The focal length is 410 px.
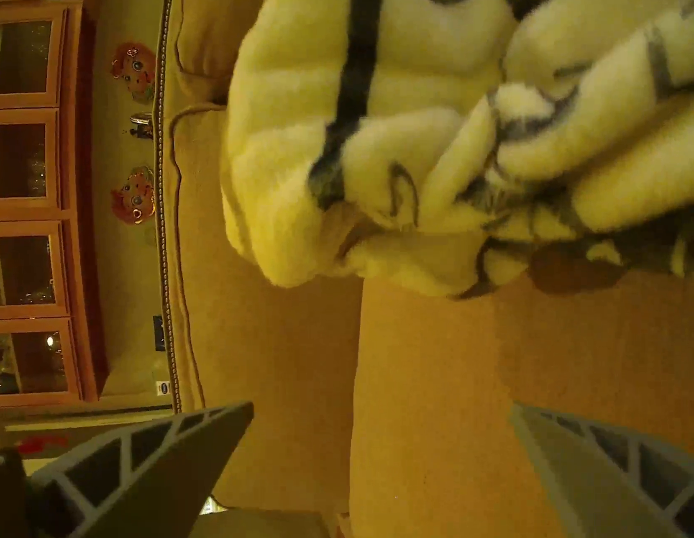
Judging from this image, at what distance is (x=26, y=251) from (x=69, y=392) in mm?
652

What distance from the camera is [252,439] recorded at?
1.925ft

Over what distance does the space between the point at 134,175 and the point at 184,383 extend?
1.517m

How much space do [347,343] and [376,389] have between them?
0.115 metres

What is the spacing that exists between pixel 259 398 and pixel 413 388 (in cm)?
30.3

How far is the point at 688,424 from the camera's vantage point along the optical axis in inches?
5.37

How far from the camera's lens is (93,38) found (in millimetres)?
1686

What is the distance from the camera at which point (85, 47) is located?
1.608 meters

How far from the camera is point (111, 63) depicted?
1797 mm

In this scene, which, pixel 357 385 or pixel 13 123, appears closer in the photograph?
pixel 357 385

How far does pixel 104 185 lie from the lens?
190.7 centimetres

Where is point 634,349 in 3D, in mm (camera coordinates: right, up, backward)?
(128, -35, -163)

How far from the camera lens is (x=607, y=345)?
17.6 cm

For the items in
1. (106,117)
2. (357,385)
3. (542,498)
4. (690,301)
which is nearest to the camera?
(690,301)

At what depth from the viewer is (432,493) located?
0.311 m

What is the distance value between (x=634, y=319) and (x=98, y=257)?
2.246 m

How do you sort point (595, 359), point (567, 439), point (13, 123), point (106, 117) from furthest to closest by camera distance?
point (106, 117)
point (13, 123)
point (595, 359)
point (567, 439)

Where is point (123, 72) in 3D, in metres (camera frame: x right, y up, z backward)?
(-1.039, 0.914, -1.822)

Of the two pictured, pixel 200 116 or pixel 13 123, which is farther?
pixel 13 123

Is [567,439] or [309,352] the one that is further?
[309,352]

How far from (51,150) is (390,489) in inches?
71.76

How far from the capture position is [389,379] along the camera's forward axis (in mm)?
382

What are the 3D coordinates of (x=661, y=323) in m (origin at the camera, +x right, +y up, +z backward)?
(0.133, -0.022, -0.152)
